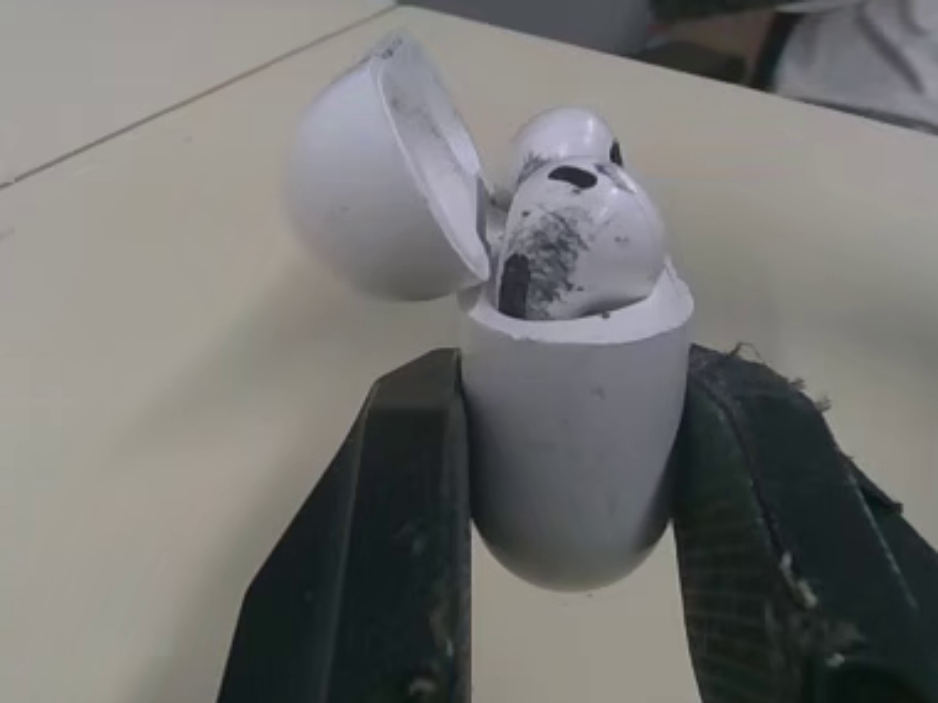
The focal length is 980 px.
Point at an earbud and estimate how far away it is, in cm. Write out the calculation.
Pixel: (583, 233)
Opposite edges: (502, 239), (662, 239)
Size in the image = 662 - 502 = 160 px
Actual size ~ 1.3 cm
Depth = focal length * actual size / size in the image = 980 * 1.3 / 160 = 8.0 cm
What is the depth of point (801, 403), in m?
0.080
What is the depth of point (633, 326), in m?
0.076
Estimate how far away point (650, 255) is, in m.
0.080
